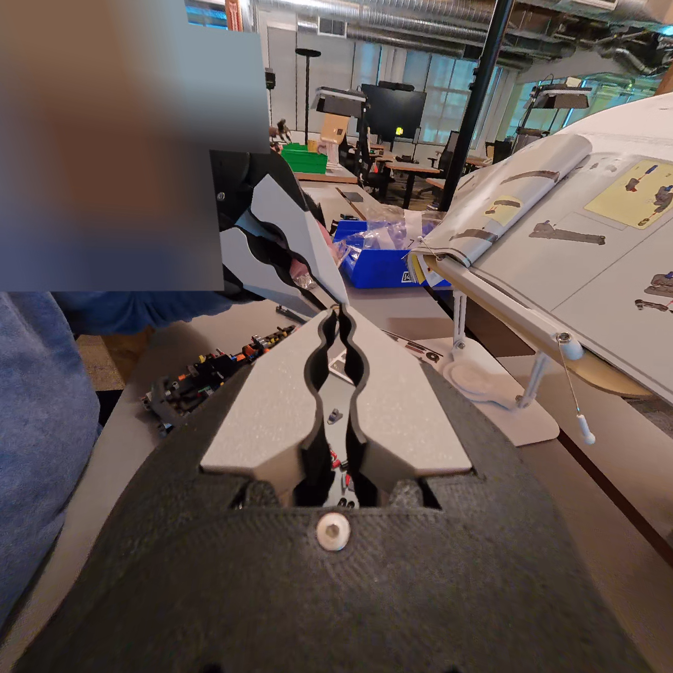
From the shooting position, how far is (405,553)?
0.047m

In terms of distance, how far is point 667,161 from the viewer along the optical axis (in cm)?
28.5

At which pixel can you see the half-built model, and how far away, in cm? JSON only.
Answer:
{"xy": [204, 371], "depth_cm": 38.2}

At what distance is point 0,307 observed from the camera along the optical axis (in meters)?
0.247

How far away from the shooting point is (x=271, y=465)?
0.212 ft

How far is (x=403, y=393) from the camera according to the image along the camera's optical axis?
83mm

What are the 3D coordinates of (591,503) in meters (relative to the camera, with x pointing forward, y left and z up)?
(0.322, -0.291, -0.190)

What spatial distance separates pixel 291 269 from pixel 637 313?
11.98 inches

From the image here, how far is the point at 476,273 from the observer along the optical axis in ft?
1.176

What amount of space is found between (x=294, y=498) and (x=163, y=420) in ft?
0.580

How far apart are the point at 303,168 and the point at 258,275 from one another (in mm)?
1994

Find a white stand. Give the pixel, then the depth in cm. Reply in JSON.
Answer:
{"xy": [502, 393], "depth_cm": 43.8}

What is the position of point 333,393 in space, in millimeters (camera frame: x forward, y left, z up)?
(418, 4, -85)

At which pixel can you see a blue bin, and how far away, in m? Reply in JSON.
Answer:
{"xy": [375, 262], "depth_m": 0.641}

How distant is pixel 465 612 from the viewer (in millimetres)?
41

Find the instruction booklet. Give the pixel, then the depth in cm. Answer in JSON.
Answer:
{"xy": [568, 233], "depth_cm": 31.0}

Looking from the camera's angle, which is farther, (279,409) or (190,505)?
(279,409)

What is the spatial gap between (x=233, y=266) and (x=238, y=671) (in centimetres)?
18.0

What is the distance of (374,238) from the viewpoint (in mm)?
635

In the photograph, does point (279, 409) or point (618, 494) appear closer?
point (279, 409)

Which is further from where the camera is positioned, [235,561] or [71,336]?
[71,336]
